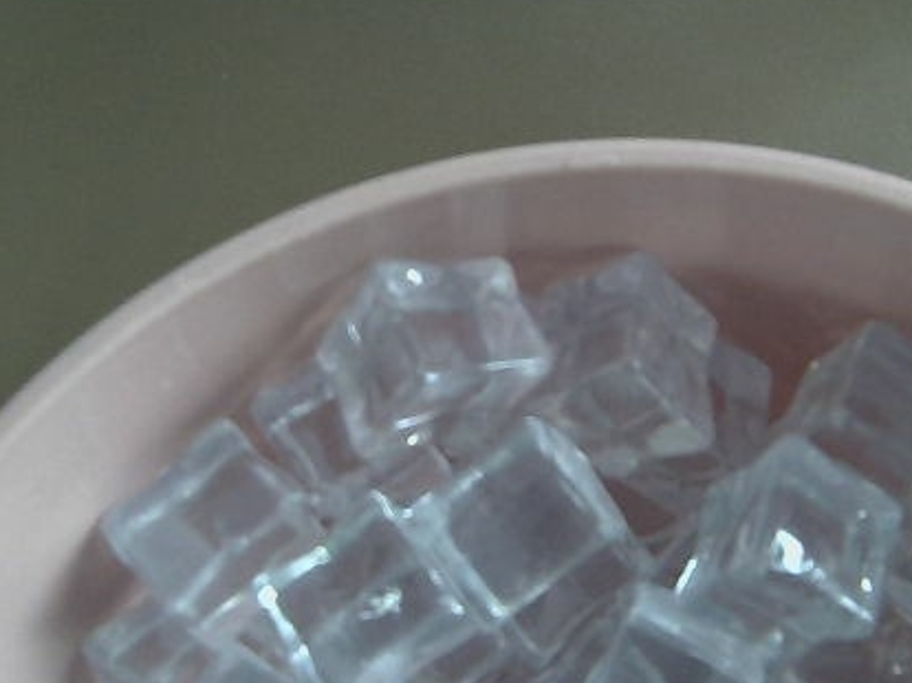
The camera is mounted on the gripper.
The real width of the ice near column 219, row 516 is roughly 24 millimetres.
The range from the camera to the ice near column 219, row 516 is 150 millimetres.
